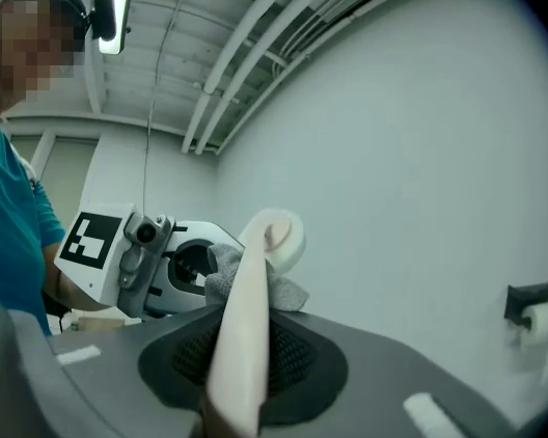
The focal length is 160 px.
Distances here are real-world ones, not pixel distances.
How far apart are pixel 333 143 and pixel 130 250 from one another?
836 millimetres

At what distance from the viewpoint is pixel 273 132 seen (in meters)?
1.089

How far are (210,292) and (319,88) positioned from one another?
44.80 inches

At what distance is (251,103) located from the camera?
4.830ft

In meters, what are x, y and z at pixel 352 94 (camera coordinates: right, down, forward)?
(0.403, -0.608, 0.638)

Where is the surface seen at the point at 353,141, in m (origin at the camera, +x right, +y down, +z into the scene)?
(0.358, -0.341, 0.637)

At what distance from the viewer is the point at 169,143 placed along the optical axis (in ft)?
5.313

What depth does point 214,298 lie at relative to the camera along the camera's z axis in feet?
0.295

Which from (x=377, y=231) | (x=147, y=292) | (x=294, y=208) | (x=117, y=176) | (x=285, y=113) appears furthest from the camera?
(x=117, y=176)

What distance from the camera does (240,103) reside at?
1.552m

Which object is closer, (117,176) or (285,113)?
(285,113)

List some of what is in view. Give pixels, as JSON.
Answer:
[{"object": "cloth", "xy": [279, 291]}]

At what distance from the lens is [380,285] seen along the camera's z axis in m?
0.489

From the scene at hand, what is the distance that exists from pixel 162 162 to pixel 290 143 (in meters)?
1.534

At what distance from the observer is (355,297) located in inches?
21.36

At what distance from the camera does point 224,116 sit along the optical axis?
66.80 inches

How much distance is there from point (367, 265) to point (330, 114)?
0.738 meters

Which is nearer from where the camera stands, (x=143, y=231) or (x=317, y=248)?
(x=143, y=231)
